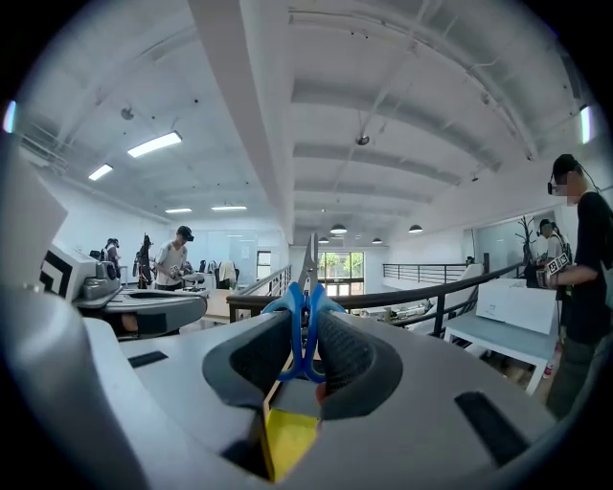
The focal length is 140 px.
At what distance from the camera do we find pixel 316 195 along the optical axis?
192.38 inches

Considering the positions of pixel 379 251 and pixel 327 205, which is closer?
pixel 327 205

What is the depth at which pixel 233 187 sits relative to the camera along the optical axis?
4.387m

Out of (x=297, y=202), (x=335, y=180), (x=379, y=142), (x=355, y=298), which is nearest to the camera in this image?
(x=355, y=298)

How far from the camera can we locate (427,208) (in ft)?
15.263

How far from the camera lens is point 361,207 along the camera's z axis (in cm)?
560.2

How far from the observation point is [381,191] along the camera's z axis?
4381 mm

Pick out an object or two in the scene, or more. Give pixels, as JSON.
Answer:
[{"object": "scissors", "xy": [306, 321]}]

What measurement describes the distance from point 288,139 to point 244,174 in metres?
1.901

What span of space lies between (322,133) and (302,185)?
6.378 feet

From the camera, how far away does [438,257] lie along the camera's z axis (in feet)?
14.188

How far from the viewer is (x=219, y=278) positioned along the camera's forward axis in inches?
104.34

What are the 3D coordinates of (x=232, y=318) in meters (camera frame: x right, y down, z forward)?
(-0.430, 0.437, 0.719)

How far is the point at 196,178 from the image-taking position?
3.687 meters

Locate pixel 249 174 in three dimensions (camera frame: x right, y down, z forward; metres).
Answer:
(-1.678, -1.954, 3.811)

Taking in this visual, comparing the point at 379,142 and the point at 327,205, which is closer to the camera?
the point at 379,142

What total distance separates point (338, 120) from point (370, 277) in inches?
270.51

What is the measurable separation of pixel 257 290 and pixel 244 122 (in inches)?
52.38
